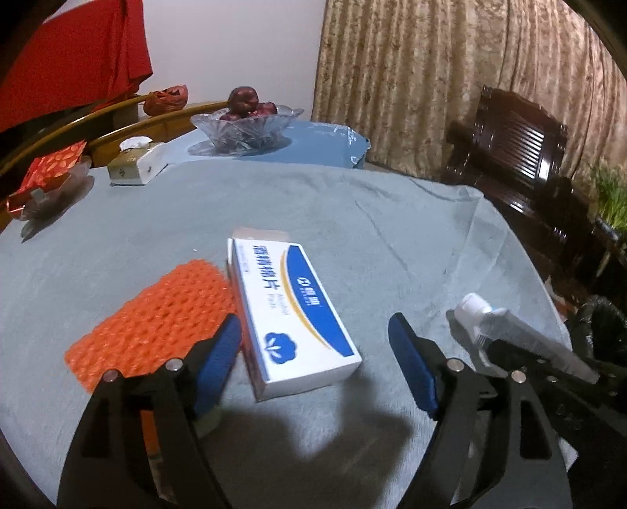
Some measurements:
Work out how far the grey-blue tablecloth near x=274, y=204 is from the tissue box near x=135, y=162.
Around 293 mm.
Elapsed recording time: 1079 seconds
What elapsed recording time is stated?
1079 seconds
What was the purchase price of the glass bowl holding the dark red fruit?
The price of the bowl cannot be determined from the photo.
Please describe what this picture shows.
The picture shows a gripper with blue-padded fingers over a cloth-covered table that holds a white and blue box, an orange textured item, a white-capped tube and a bowl of fruit, with a dark wooden chair and a curtain in the background.
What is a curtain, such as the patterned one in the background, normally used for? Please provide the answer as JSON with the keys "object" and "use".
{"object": "curtain", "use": "covering a window to block light and provide privacy"}
